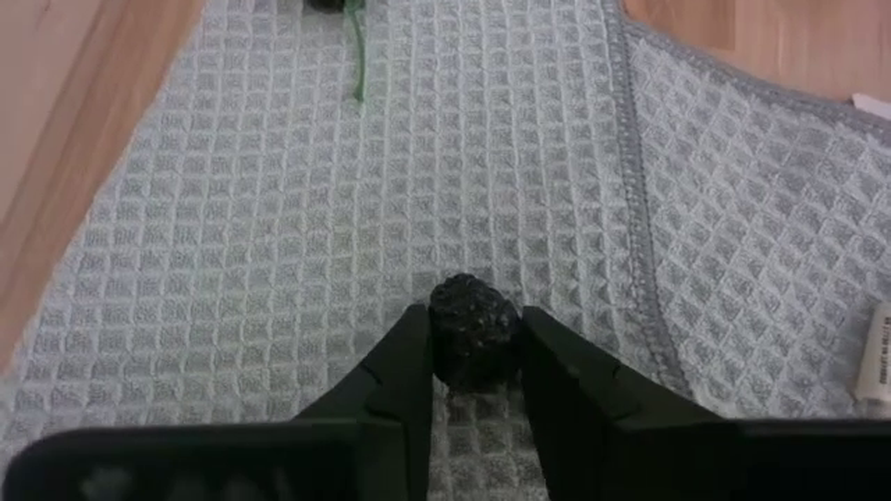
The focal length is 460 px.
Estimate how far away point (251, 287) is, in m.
0.11
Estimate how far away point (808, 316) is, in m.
0.11
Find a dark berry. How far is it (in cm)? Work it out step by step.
Location: (475, 319)
Edges: (470, 275), (480, 390)
Size in pixels = sqrt((480 - 470)^2 + (390 - 275)^2) = 115 px
Actual size ≈ 2.6 cm
Depth = focal length * actual size / size in pixels = 460 * 2.6 / 115 = 10.4 cm
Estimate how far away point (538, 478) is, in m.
0.10
